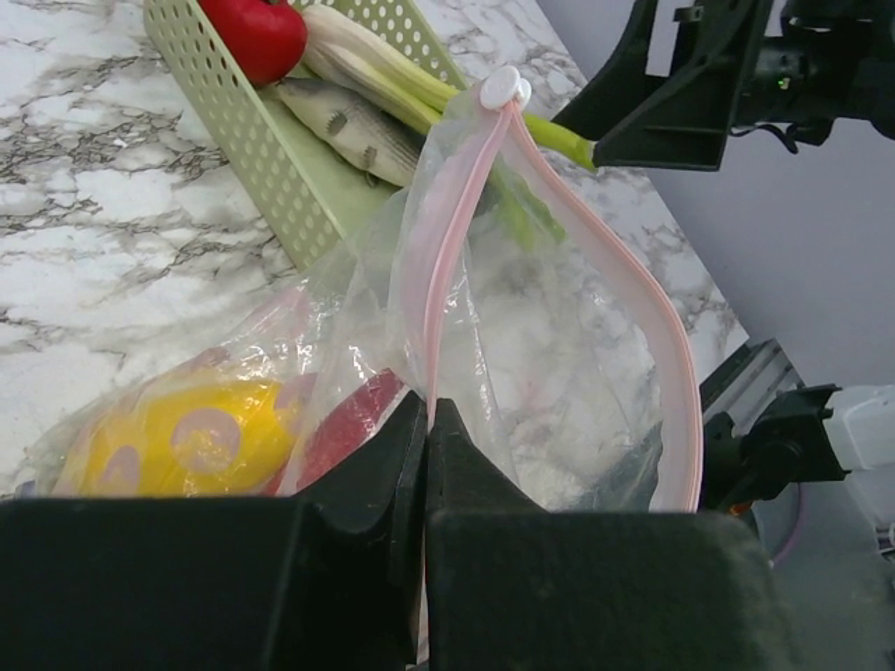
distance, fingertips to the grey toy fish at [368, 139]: 36.5 centimetres
